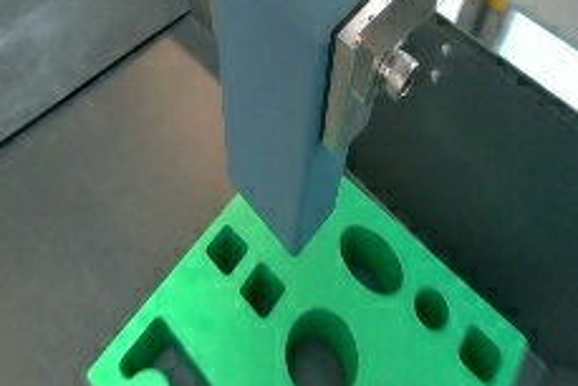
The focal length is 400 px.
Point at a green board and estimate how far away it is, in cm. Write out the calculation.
Pixel: (412, 346)
Opposite edges: (129, 324), (508, 324)
Size in the image = 508 - 129 = 379 px
Real size ≈ 28.5 cm
Distance from the camera = focal length * real size / size in the image = 400 * 28.5 / 379 = 30.1 cm
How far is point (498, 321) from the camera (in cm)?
29.8
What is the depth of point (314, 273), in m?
0.314
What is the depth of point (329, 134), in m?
0.134
